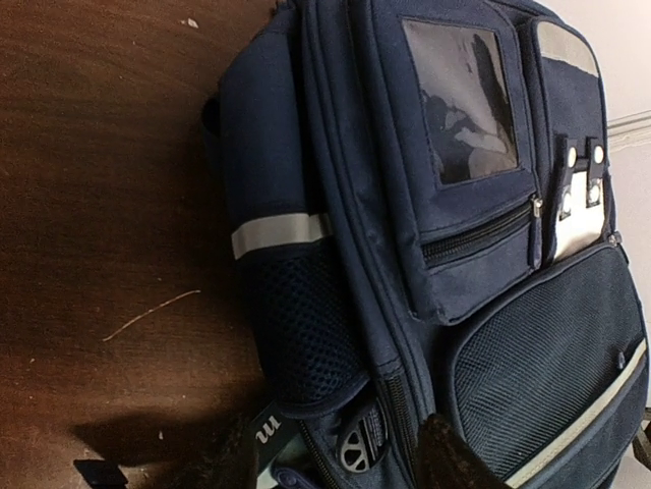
### Camera view: the long zipper @ x=446, y=250 left or right of the gripper?
Right.

### Still short of the long zipper @ x=446, y=250 after the jaws advance 4cm straight ahead? Yes or no?
Yes.

### up or down in the picture so the gripper points at the long zipper @ x=446, y=250
Up.

